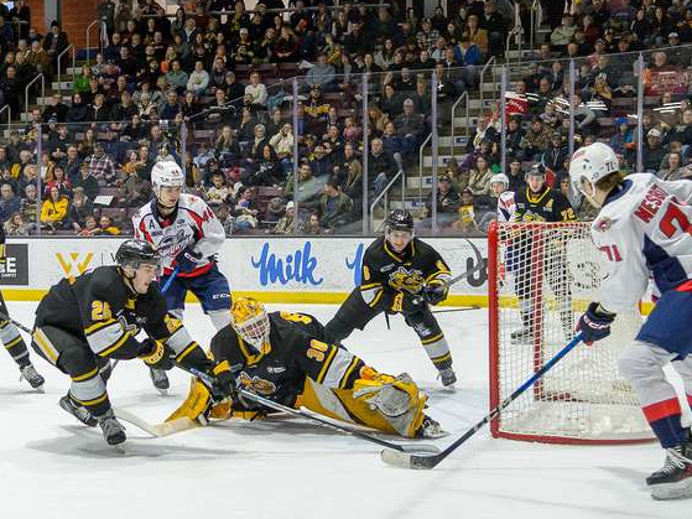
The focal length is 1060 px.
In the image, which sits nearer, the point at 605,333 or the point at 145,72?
the point at 605,333

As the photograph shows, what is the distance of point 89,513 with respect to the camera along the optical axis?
3.44 m

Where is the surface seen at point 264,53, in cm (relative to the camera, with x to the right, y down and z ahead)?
(-116, -292, 1504)

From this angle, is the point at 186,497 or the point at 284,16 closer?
the point at 186,497

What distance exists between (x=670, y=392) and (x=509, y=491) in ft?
2.13

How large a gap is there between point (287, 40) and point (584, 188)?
451 inches

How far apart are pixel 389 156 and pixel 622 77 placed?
2424 mm

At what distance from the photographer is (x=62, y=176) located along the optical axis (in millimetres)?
11623

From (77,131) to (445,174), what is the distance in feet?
13.6

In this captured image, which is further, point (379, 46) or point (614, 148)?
point (379, 46)

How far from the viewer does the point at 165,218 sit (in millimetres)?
5836

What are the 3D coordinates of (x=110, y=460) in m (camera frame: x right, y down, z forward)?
(-0.95, 0.81, 4.25)

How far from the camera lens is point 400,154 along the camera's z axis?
10.8 m

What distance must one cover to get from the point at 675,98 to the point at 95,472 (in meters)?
6.84

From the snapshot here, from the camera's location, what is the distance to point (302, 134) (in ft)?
36.5

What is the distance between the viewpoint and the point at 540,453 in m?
4.30

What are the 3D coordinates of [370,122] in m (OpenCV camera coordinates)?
(0.25, -1.41, 10.93)

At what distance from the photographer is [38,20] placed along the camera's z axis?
19083mm

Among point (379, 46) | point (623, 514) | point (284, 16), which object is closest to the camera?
point (623, 514)

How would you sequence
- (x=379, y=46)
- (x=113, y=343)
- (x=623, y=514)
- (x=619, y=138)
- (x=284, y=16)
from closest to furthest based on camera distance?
(x=623, y=514), (x=113, y=343), (x=619, y=138), (x=379, y=46), (x=284, y=16)

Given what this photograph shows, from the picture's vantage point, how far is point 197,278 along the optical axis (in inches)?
237

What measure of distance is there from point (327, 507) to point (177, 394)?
101 inches

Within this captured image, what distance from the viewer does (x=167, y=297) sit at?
5.99m
